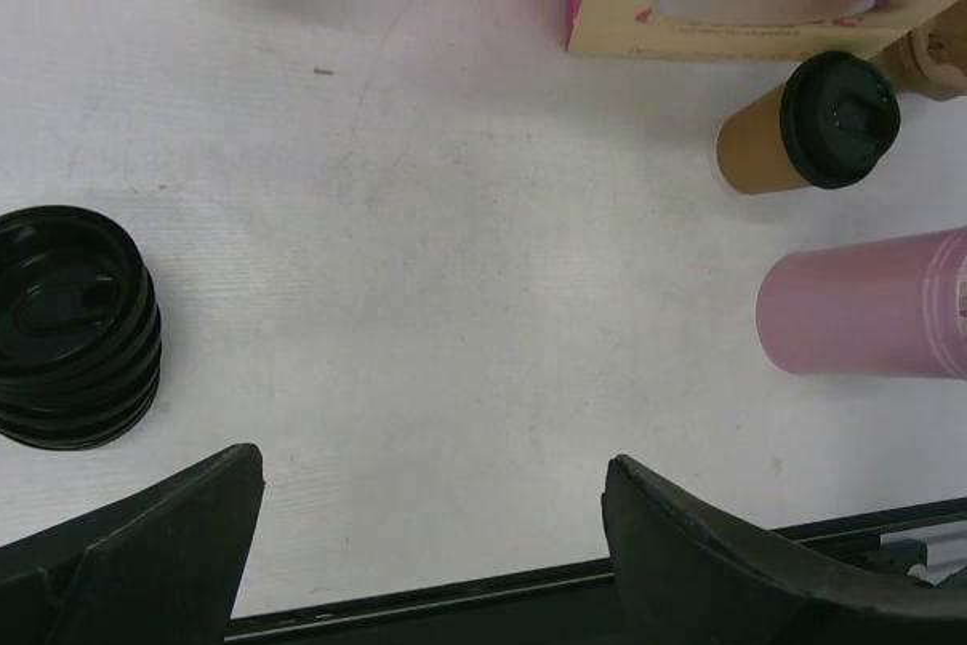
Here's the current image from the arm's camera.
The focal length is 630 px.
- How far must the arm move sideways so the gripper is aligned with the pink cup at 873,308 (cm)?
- 29.3cm right
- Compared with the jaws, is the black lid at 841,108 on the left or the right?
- right
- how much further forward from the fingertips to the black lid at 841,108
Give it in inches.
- 12.9in
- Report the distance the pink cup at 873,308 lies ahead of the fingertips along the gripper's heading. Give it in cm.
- 24.1cm
